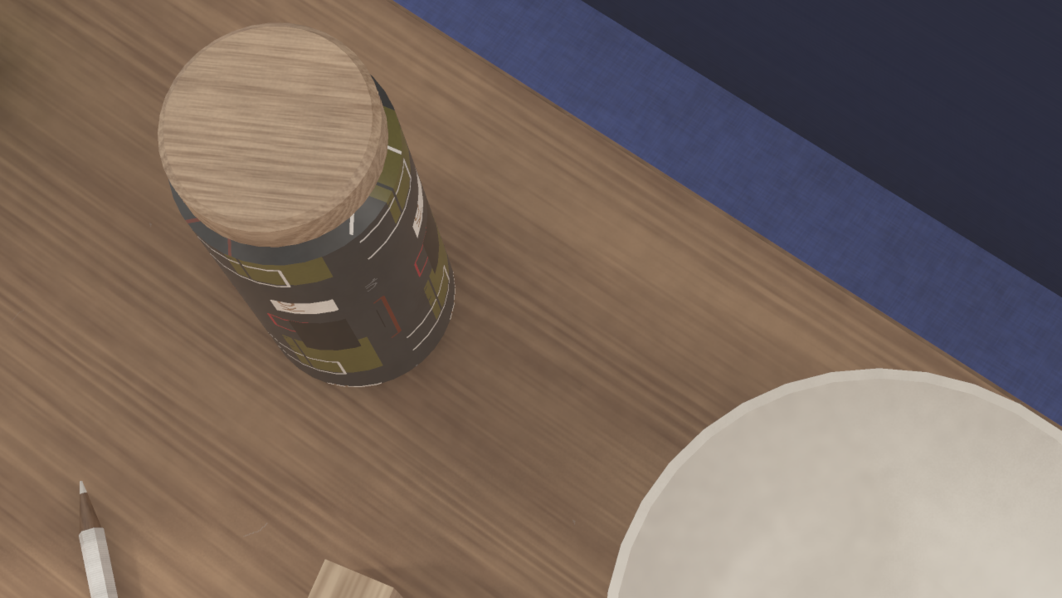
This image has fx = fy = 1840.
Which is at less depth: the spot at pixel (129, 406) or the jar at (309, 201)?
the jar at (309, 201)
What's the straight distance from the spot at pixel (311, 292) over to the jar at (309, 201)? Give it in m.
approx. 0.045 metres
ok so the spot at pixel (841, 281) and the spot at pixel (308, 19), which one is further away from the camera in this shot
the spot at pixel (841, 281)
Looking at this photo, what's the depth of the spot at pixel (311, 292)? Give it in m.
approx. 0.488 metres
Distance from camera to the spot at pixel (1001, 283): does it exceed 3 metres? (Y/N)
N
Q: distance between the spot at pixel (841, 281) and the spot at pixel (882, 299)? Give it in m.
approx. 0.029 metres
